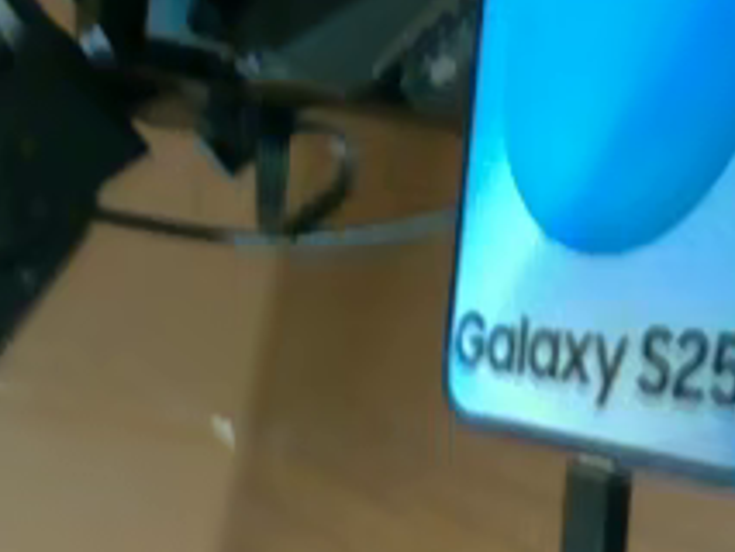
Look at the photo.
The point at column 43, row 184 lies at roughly 27.8 cm from the camera.
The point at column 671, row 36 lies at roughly 15.0 cm from the camera.
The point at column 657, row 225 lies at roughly 14.8 cm from the camera.
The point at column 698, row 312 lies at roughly 13.9 cm from the camera.
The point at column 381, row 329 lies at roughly 73.4 cm from the camera.
